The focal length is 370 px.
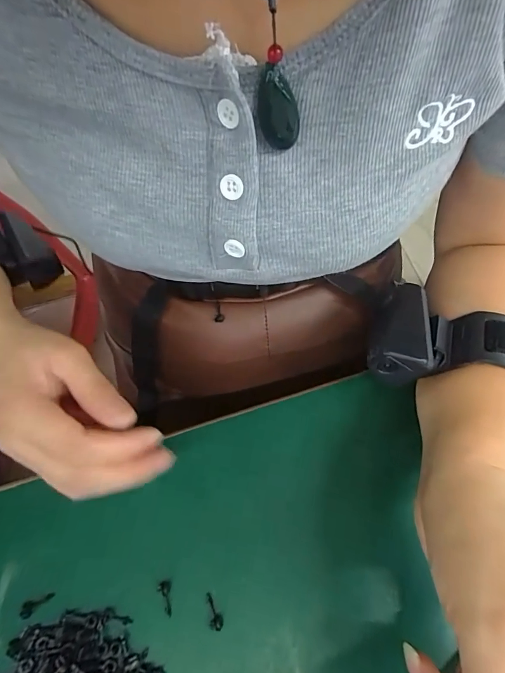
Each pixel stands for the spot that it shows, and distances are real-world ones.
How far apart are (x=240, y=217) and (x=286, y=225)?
2.5 cm

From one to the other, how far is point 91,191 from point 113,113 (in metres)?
0.04

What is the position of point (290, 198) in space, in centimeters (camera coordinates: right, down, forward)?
(1.9, -6.8, 18.3)

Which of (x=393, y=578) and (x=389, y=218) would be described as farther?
(x=393, y=578)

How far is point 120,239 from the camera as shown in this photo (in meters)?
0.20

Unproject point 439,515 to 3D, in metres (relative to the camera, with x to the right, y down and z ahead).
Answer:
(0.084, 0.080, 0.166)

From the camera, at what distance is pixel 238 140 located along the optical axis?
162 millimetres

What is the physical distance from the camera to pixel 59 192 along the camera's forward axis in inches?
7.62

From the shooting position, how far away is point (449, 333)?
0.744 ft

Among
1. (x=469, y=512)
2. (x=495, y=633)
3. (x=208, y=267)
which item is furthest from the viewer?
(x=208, y=267)

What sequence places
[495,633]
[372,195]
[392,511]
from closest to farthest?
[495,633] → [372,195] → [392,511]

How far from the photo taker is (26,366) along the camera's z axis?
0.20 m

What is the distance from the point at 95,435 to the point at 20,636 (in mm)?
123

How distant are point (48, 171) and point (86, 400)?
121mm

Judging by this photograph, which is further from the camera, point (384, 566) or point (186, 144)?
point (384, 566)

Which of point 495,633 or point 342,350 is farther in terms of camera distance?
point 342,350

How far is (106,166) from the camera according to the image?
18.1cm

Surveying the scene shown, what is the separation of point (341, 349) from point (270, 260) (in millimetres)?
128

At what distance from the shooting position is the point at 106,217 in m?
0.20

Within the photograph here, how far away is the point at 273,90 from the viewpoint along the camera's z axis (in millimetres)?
153

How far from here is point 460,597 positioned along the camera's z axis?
14.3 centimetres

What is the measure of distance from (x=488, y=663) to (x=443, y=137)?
8.25 inches

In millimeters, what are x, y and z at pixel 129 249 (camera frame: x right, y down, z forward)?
(-69, -49, 208)
